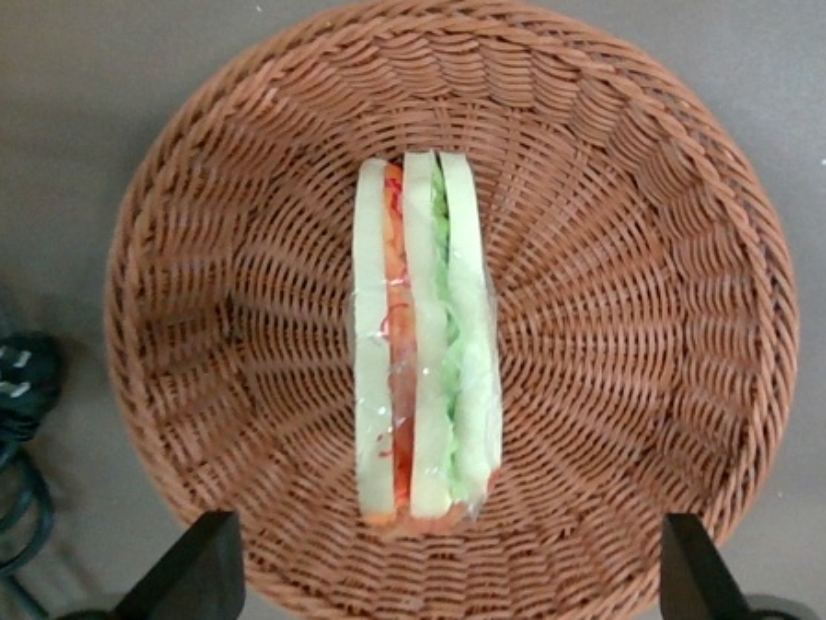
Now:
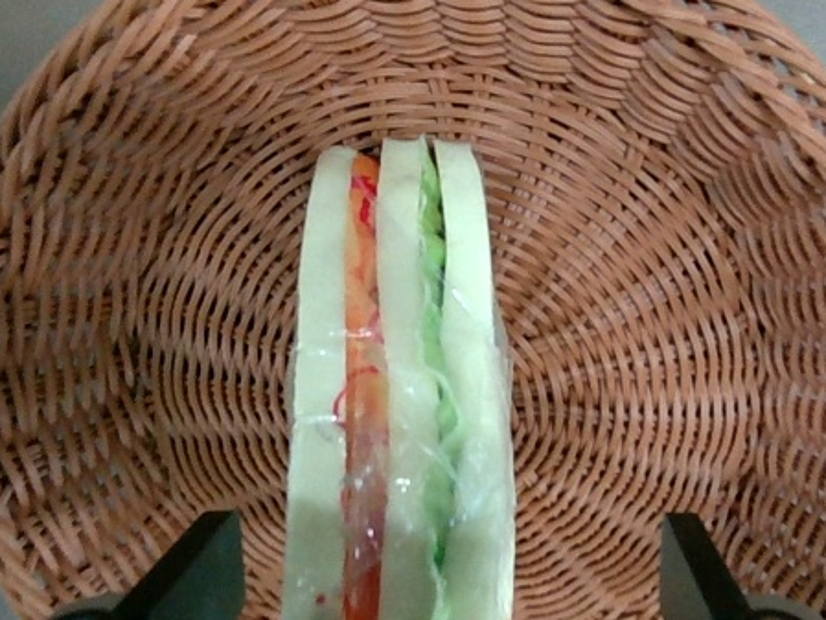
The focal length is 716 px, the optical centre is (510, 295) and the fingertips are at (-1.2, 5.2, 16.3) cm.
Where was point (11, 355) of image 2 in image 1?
[154, 312]
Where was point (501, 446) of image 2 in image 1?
[488, 348]
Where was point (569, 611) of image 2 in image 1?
[551, 493]
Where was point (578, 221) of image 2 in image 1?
[543, 204]
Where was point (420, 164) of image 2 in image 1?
[430, 169]
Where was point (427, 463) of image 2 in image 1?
[441, 358]
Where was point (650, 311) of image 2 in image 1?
[597, 267]
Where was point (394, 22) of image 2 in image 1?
[409, 73]
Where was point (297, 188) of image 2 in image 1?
[344, 188]
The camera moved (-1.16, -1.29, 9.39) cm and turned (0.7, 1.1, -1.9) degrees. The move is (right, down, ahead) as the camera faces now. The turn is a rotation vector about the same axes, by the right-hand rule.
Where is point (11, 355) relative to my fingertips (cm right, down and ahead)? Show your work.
Match in image 1: (154, 312)
Lens distortion: small
With the camera's turn undone = (154, 312) rotated by (-0.7, -1.1, 1.9) degrees = (136, 309)
Shift in x = 136 − 11 = 125 px
Pixels from centre = 136 − 510 = -374 px
Depth = (focal length × move right − pixels from centre × move ahead) / shift = (716 × (-1.16) − (-374) × 9.39) / 125 = (-830.56 − (-3511.86)) / 125 = 2681.3 / 125 = 21.5 cm
Right of the camera ≈ -15.2 cm
Down from the camera ≈ 1.8 cm
Offset = (right, down, depth) − fingertips = (-15.2, 1.8, 21.5) − (-1.2, 5.2, 16.3) = (-14.0, -3.4, 5.2) cm
Between the fingers? no
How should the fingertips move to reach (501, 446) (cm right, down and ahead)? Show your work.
Match in image 1: (488, 348)
Lens distortion: small
With the camera's turn undone = (488, 348) rotated by (-0.7, -1.1, 1.9) degrees = (472, 356)
Shift in y = 356 − 446 = -90 px
Pixels from centre = 356 − 295 = 61 px
Depth = (focal length × move down − pixels from centre × move ahead) / shift = (716 × (-1.29) − 61 × 9.39) / (-90) = (-923.64 − 572.79) / (-90) = -1496.43 / (-90) = 16.6 cm
Right of the camera = (x − centre x) × depth / focal length = (501 − 510) × 16.6 / 716 = -0.2 cm
Down from the camera = (y − centre y) × depth / focal length = (446 − 295) × 16.6 / 716 = 3.5 cm
Offset = (right, down, depth) − fingertips = (-0.2, 3.5, 16.6) − (-1.2, 5.2, 16.3) = (1.0, -1.7, 0.3) cm
Between the fingers? maybe
